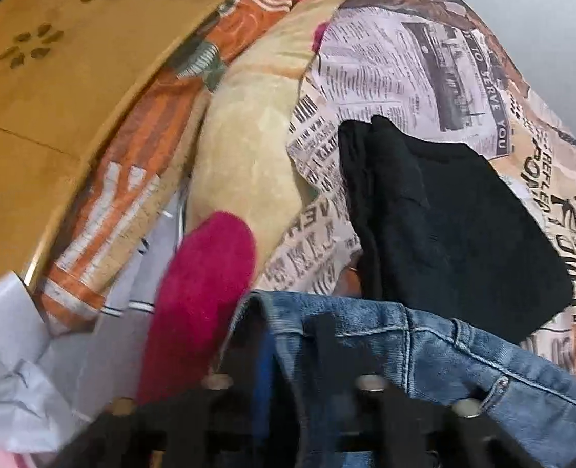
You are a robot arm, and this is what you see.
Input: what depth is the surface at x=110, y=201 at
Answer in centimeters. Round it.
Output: approx. 23 cm
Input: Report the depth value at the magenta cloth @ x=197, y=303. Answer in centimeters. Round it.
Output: approx. 15 cm
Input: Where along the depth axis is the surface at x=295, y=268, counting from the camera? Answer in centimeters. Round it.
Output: approx. 17 cm
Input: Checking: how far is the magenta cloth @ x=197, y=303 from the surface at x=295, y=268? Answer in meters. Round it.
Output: approx. 0.06 m
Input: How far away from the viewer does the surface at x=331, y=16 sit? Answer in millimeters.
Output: approx. 345 mm
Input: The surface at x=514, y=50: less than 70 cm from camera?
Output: no
